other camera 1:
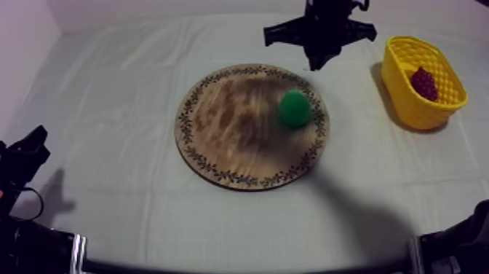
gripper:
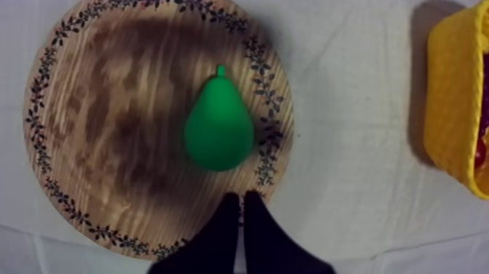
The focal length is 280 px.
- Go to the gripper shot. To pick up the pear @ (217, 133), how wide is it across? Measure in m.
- About 0.056m
